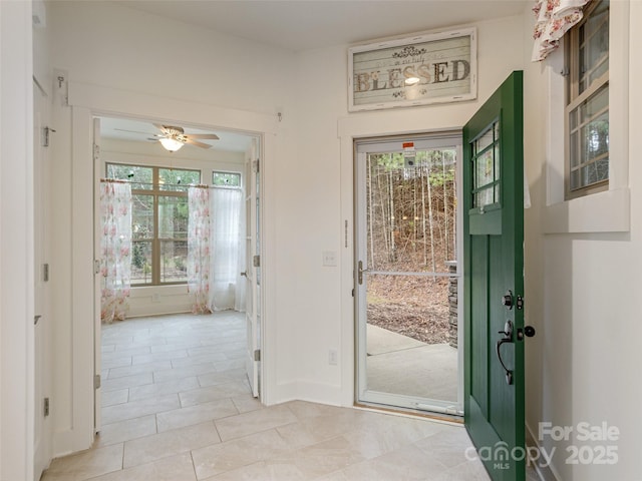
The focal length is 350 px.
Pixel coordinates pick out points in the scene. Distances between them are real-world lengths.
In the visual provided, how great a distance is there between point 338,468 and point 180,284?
490 cm

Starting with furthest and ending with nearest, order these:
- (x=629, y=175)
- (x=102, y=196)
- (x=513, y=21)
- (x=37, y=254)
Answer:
1. (x=102, y=196)
2. (x=513, y=21)
3. (x=37, y=254)
4. (x=629, y=175)

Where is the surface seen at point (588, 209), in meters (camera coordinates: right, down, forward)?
(1.10, -0.13, 1.42)

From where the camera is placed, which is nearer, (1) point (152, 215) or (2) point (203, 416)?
(2) point (203, 416)

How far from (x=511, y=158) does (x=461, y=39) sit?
4.41 feet

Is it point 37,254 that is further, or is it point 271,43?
point 271,43

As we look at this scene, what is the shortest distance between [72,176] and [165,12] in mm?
1259

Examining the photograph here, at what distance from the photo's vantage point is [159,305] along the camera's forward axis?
5895 mm

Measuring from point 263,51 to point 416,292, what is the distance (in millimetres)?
2248

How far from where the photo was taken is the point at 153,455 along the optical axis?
6.94 feet

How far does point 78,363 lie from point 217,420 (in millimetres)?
1003

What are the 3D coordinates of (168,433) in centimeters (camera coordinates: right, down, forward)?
(-104, 132, 236)

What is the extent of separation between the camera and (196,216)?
6.03 m

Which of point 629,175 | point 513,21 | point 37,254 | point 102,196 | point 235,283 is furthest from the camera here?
point 235,283

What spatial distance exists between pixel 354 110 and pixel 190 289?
15.0 ft

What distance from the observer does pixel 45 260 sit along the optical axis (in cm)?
200

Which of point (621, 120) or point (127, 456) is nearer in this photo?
point (621, 120)

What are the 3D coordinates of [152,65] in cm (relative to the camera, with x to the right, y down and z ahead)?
(-115, -119, 236)

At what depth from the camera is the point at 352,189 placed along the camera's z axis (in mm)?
2699

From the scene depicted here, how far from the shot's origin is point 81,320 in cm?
216

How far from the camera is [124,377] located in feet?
10.9

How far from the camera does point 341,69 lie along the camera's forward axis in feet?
8.89

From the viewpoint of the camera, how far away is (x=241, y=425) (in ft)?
8.06
